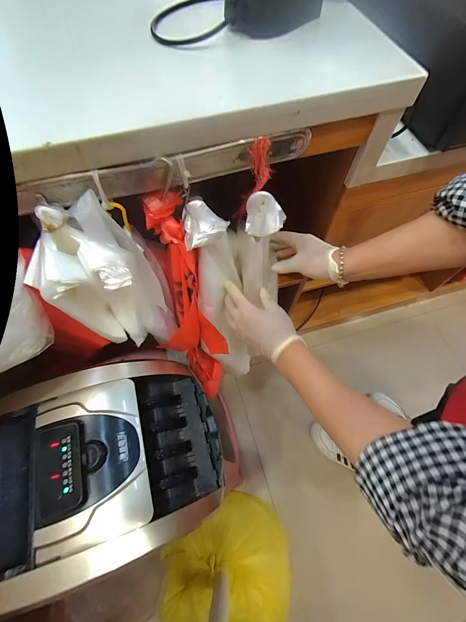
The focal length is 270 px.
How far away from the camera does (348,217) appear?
1.426ft

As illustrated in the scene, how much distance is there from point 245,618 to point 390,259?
86.8 centimetres

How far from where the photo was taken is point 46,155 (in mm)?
236

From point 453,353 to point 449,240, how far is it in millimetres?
933

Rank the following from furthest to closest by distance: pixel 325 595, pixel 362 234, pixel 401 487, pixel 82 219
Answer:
pixel 325 595
pixel 362 234
pixel 82 219
pixel 401 487

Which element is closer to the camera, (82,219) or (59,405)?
(82,219)

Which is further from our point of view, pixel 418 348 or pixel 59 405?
pixel 418 348

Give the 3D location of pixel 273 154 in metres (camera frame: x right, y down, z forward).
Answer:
(0.045, -0.173, 0.302)

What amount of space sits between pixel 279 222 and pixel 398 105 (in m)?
0.17

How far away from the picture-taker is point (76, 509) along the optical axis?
0.31 meters

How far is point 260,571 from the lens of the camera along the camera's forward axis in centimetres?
72.8

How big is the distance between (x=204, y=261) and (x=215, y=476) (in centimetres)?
33.2

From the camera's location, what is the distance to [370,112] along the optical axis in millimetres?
286

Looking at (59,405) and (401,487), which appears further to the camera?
(59,405)

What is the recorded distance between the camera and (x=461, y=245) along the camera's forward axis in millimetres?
302

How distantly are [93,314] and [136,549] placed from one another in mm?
274

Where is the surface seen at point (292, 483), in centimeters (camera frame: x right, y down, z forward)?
(18.9, 54.2, 86.0)

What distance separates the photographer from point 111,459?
339mm

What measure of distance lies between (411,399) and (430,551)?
2.861ft

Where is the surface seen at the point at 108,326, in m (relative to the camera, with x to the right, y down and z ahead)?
(-0.172, 0.022, 0.377)

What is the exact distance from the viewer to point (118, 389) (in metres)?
0.39

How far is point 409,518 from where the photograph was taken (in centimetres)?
20.8

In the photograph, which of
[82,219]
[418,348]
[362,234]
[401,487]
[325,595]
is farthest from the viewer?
[418,348]
